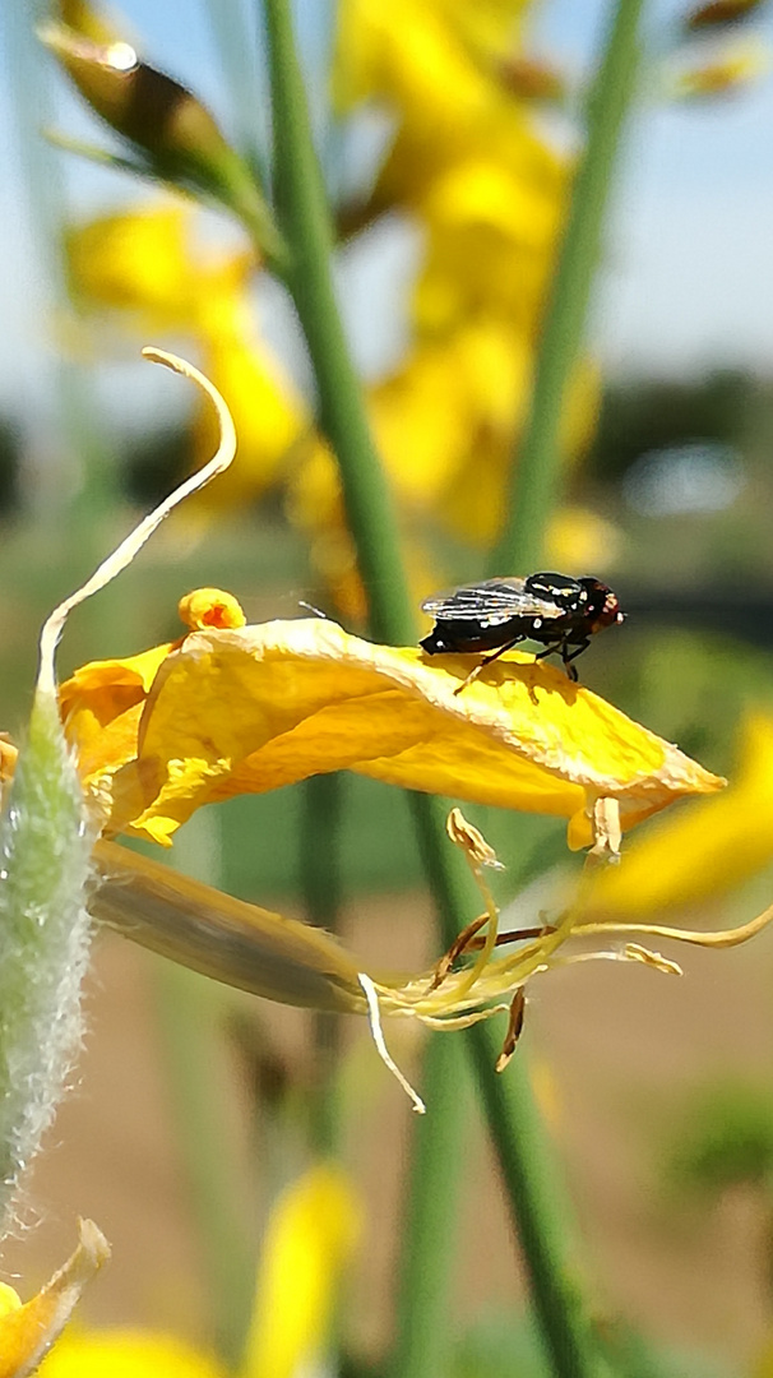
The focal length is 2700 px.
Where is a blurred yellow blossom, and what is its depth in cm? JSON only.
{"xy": [200, 310], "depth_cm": 18.5}
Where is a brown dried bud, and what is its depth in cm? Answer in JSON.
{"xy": [156, 116], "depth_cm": 10.0}
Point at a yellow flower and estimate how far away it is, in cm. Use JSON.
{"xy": [360, 729], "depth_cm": 8.1}
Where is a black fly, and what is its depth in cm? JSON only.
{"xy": [521, 618], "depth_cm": 8.9}
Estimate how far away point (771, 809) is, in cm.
11.6
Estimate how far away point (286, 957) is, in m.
0.082
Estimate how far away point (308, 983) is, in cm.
8.2
